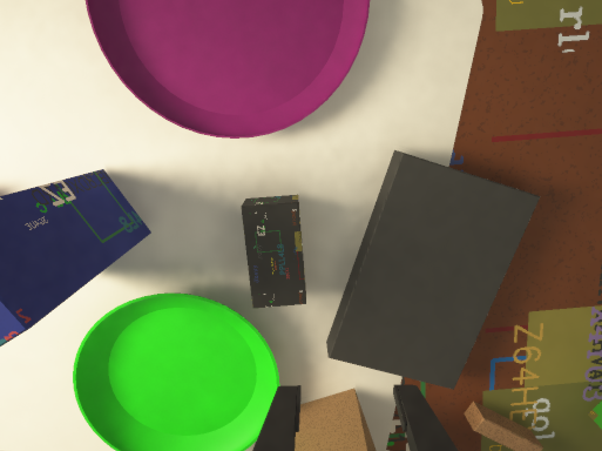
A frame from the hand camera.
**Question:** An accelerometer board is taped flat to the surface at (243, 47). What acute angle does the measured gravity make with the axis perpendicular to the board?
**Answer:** around 0 deg

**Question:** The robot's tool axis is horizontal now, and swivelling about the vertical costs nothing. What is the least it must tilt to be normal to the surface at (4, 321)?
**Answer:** around 90 deg

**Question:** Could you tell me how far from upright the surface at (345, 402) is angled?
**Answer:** around 0 deg

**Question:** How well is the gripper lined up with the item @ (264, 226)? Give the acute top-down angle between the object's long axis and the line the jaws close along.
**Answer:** around 87 deg

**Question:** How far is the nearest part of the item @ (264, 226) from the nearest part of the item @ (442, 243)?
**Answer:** around 1.0 inches

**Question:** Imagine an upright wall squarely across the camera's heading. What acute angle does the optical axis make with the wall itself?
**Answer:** around 17 deg

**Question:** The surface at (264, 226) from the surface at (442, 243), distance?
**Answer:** around 4.4 inches

